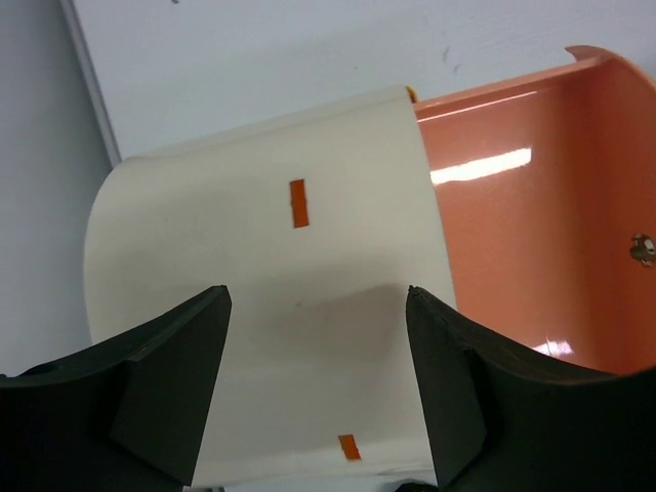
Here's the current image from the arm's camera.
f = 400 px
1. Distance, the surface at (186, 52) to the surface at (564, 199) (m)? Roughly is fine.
0.37 m
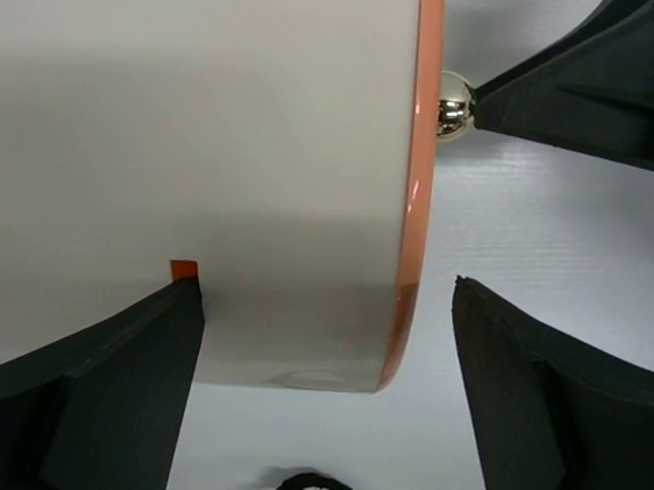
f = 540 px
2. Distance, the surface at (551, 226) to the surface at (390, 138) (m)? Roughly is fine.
0.30 m
